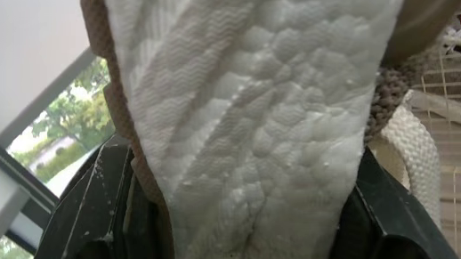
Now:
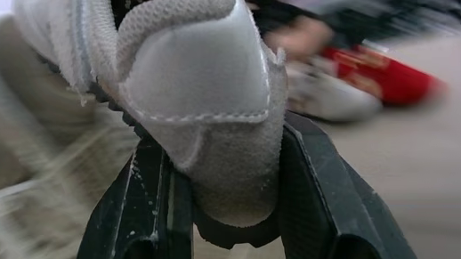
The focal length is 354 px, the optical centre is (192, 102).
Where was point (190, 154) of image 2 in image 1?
moved
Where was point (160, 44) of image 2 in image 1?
moved
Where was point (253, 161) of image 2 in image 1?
moved
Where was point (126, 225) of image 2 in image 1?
on the gripper
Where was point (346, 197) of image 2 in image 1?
on the gripper
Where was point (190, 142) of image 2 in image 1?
moved
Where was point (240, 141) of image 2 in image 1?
moved
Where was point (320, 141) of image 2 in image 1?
on the gripper
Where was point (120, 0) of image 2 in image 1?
moved
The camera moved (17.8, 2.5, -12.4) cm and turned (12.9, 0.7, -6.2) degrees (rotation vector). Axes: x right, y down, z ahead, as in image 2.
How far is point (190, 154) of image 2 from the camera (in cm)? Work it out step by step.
In image 1: it moved, so can't triangulate
Depth by eye ~ 6.7 cm
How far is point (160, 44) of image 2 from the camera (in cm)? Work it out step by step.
In image 1: it moved, so can't triangulate
Depth by eye ~ 5.8 cm
